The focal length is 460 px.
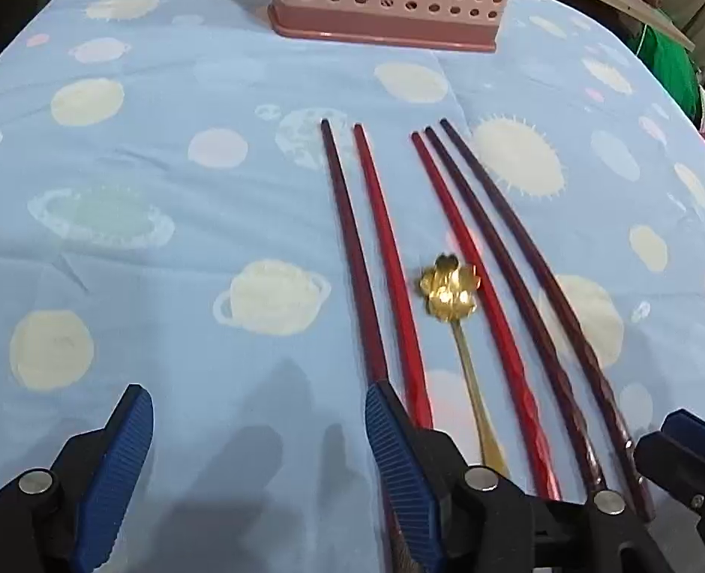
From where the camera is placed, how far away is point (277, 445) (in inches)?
5.83

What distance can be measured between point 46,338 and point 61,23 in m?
0.280

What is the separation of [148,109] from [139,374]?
153mm

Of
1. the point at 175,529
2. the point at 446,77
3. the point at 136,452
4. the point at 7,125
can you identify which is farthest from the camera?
the point at 446,77

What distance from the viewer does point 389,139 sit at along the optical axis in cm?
24.3

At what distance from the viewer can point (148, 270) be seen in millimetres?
171

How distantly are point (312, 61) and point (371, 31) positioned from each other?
0.062m

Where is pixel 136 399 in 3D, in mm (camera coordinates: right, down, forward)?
(-53, 29, 103)

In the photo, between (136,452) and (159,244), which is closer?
(136,452)

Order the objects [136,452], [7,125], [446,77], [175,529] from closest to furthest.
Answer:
1. [136,452]
2. [175,529]
3. [7,125]
4. [446,77]

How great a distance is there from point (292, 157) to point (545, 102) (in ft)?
0.693

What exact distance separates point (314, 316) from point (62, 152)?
0.154m

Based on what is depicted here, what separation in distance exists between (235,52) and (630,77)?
42.3cm

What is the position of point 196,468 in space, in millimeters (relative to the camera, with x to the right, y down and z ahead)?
(-49, 61, 137)

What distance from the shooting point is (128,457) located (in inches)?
3.63

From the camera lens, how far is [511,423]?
17.0cm

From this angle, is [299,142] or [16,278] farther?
[299,142]

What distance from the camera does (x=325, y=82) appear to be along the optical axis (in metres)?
0.263

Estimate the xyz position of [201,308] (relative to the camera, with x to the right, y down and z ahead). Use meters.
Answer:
(-0.057, 0.009, 0.168)

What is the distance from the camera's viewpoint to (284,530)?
133mm

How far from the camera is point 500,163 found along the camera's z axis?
253 millimetres

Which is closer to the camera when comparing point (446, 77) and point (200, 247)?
point (200, 247)

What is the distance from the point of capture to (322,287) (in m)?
0.185
